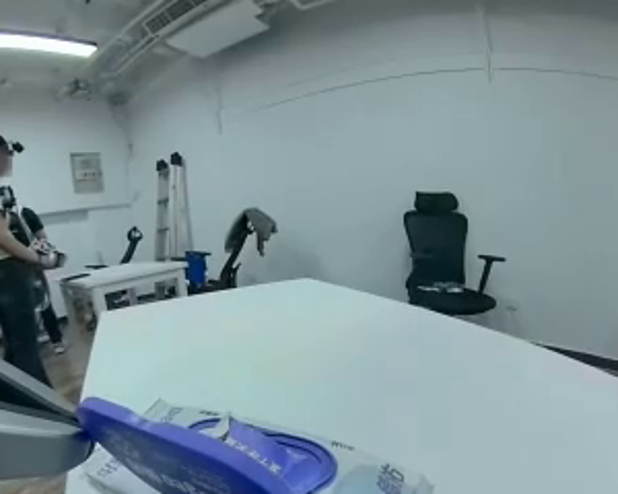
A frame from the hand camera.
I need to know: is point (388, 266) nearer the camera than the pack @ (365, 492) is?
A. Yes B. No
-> B
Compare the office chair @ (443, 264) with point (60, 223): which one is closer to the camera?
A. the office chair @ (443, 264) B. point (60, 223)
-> A
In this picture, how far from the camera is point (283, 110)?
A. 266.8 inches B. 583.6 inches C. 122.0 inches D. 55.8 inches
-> C
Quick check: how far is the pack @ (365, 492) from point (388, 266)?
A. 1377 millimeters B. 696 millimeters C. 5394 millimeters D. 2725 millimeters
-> D
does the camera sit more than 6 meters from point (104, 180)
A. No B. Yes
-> A
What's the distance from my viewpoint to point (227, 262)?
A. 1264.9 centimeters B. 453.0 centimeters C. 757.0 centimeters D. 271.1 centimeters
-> D
